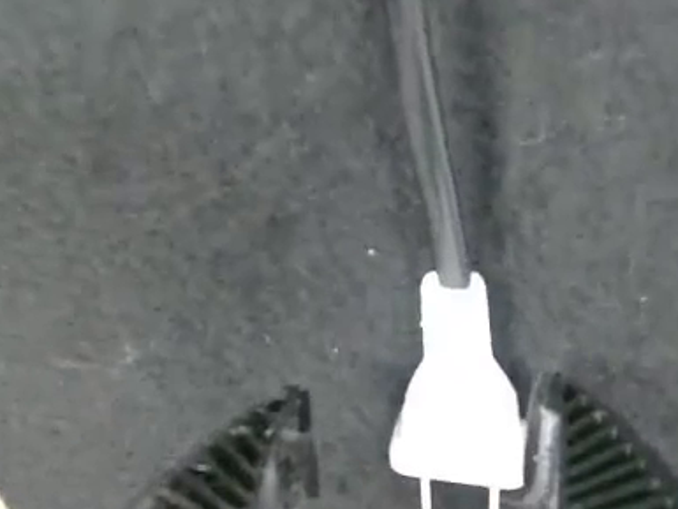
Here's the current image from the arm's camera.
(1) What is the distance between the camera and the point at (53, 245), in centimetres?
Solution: 14
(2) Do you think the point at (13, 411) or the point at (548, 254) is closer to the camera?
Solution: point at (548, 254)
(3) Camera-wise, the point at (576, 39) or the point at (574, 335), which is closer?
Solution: point at (576, 39)
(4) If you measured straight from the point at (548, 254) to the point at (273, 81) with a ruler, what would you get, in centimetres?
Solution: 5
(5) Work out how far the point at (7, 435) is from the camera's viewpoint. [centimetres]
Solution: 16
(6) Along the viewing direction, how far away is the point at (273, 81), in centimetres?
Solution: 12
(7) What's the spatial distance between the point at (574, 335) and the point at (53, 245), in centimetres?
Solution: 9
